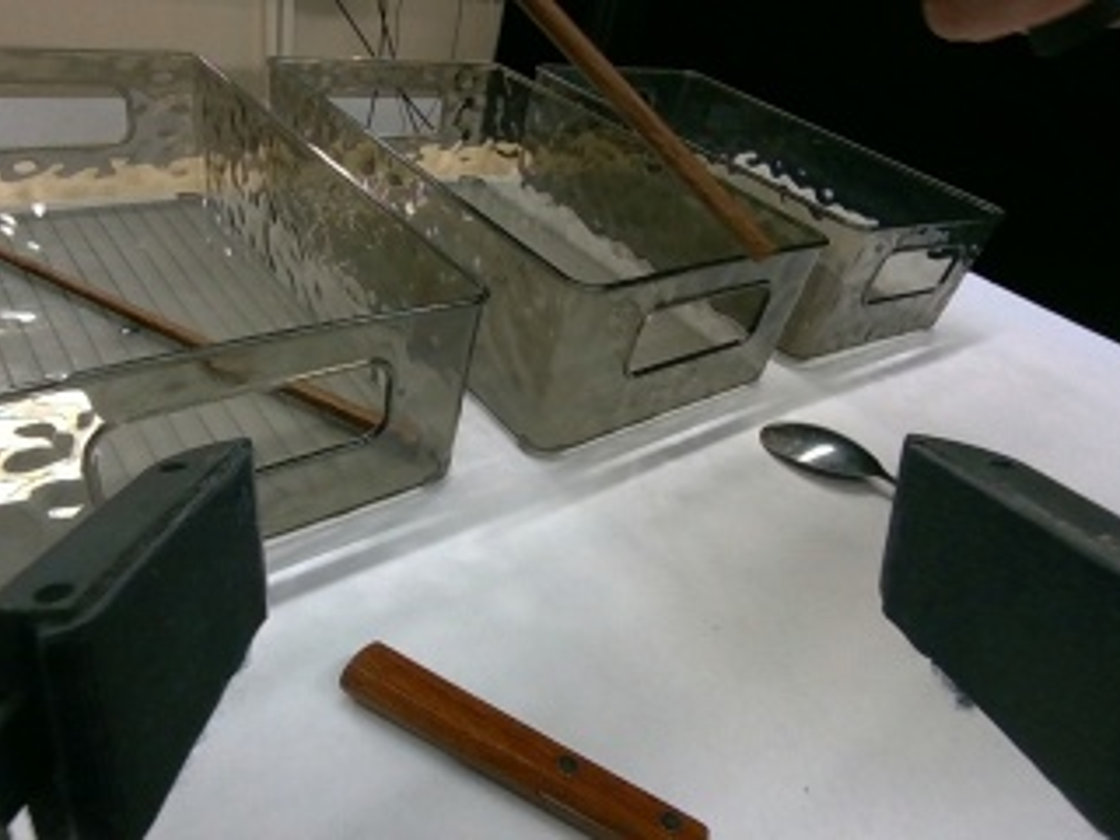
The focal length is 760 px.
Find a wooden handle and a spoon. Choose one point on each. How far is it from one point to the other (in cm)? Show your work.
Wooden handle: pixel (397, 691), depth: about 19.5 cm
Spoon: pixel (806, 446), depth: about 33.5 cm
Difference in the image plane: about 17.0 cm
Depth difference = 33.5 - 19.5 = 14.0 cm
Distance = sqrt(difference in the image plane^2 + depth difference^2) = sqrt(17.0^2 + 14.0^2) = 22.0 cm
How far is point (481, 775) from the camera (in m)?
0.19
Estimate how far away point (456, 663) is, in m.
0.22
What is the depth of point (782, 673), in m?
0.24
